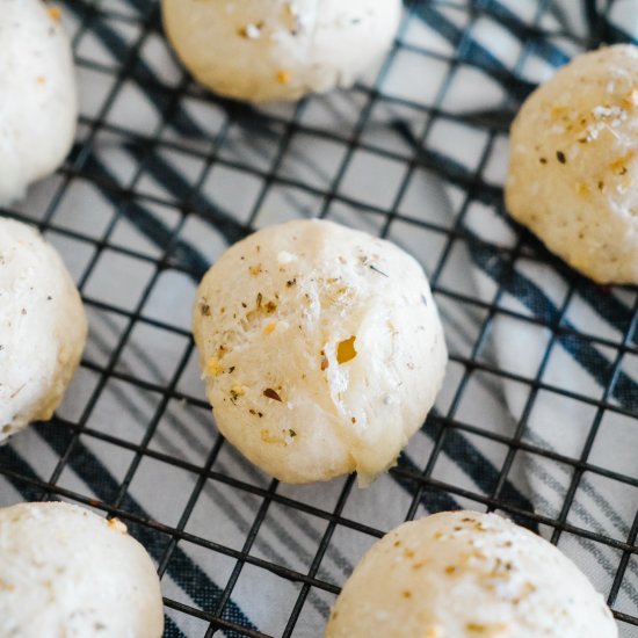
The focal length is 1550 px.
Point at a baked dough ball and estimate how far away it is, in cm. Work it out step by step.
Location: (319, 350)
Edge pixels: (275, 227), (365, 483)
Apparent span = √((365 − 275)² + (483 − 227)²) = 271 px
Physical span ≈ 5.9 cm
Depth = focal length × physical span ÷ apparent span = 1550 × 5.9 ÷ 271 = 33.7 cm
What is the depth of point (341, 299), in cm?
33.5
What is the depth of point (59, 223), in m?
0.393
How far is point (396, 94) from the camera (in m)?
0.401
